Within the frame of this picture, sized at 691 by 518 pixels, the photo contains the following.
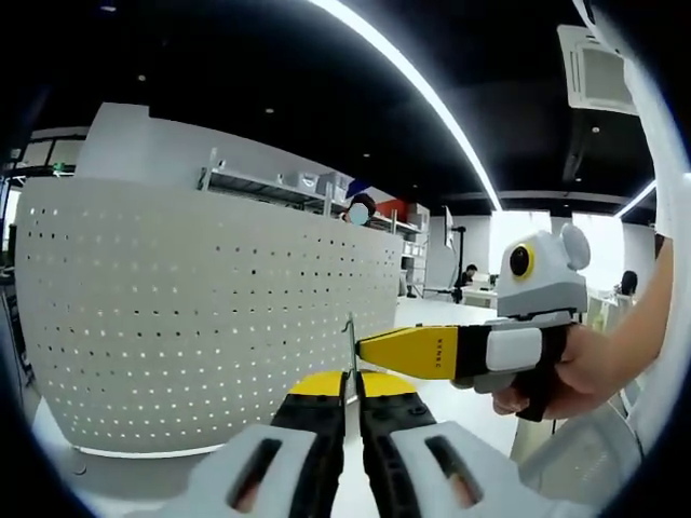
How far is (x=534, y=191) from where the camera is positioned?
355.5 cm

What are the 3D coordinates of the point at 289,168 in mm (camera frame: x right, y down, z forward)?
(-836, -1356, 3000)

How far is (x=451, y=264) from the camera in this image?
495.1cm

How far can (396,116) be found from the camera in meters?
2.328

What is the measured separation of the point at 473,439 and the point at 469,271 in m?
4.928

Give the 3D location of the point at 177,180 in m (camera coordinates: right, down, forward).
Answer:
(-1.921, -0.933, 1.914)

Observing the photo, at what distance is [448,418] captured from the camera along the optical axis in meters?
0.360

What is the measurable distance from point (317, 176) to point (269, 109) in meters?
1.063

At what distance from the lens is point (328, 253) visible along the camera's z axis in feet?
1.196

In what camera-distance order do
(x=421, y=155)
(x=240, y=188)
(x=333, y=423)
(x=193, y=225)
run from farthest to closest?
(x=421, y=155) → (x=240, y=188) → (x=193, y=225) → (x=333, y=423)

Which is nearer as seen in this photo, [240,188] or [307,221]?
[307,221]

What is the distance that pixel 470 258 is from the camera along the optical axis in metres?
4.980

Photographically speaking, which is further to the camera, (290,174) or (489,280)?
(489,280)

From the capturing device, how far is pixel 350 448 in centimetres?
28.6

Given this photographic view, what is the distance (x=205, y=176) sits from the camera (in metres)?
1.714

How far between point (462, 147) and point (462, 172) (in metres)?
1.474

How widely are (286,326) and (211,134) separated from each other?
293.7 cm

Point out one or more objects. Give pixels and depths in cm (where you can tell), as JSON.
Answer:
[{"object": "white tabletop", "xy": [130, 480]}, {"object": "white perforated mounting plate", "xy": [205, 313], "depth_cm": 23.1}]
